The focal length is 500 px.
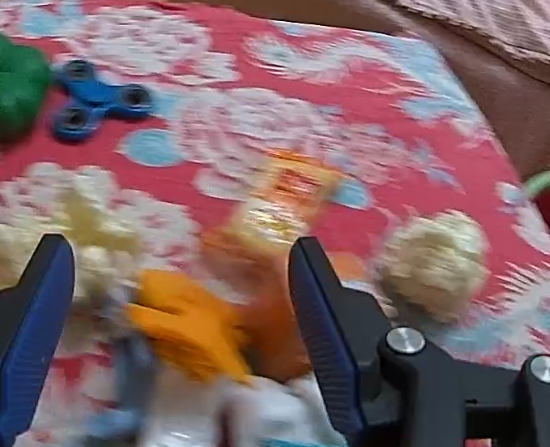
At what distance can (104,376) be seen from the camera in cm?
21.5

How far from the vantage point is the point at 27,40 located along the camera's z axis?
323 millimetres

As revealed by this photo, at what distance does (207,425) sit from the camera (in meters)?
0.19

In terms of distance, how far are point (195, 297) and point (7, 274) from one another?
0.09m

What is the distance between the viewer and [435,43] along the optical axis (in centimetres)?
75.7

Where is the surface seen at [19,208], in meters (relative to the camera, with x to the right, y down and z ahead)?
(-0.138, -0.004, 0.247)

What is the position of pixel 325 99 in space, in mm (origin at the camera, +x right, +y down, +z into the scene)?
(41, -95, 381)

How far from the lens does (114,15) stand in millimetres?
368

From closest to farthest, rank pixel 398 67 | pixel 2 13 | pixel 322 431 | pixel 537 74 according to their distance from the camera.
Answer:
1. pixel 322 431
2. pixel 2 13
3. pixel 398 67
4. pixel 537 74

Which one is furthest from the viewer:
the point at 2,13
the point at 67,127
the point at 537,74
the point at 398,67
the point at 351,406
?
the point at 537,74

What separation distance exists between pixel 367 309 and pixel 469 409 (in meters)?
0.03

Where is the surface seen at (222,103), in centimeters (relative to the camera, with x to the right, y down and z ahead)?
(-3.7, -8.5, 34.4)

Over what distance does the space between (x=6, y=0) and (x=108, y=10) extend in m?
0.09

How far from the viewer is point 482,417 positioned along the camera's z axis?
0.08 meters

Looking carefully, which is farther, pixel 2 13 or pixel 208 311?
pixel 2 13

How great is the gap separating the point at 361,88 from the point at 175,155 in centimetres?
18.3

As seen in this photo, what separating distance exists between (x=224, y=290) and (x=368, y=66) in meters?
0.27

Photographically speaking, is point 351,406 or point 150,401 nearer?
point 351,406

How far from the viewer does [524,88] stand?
0.74 meters

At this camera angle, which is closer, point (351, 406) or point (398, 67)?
point (351, 406)

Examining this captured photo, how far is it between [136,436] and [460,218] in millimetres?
206

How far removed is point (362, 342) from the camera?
0.287 ft

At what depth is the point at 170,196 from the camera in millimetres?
284
